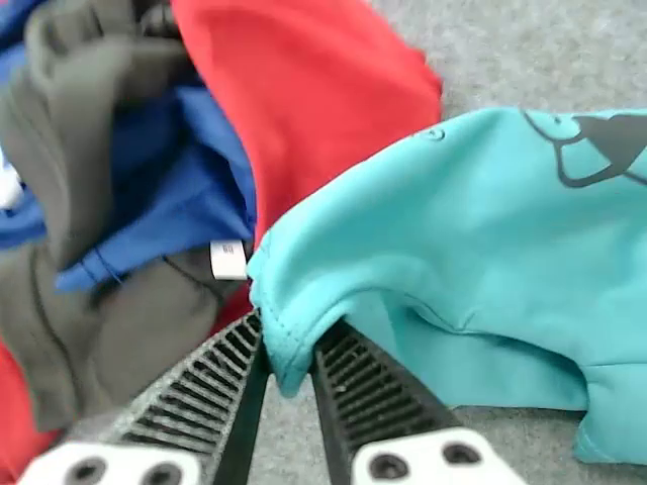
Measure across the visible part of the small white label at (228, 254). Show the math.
Actual size ≈ 1.7 cm
Edge pixels: (228, 240), (228, 279)
Size in pixels = 279 − 240 = 39 px
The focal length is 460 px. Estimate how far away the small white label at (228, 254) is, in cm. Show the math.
Depth = focal length × actual size ÷ size in pixels = 460 × 1.7 ÷ 39 = 20.1 cm
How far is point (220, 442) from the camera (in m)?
0.083
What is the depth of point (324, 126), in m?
0.196
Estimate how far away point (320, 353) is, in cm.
11.1
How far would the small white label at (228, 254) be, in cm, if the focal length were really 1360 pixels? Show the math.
Depth = focal length × actual size ÷ size in pixels = 1360 × 1.7 ÷ 39 = 59.3 cm
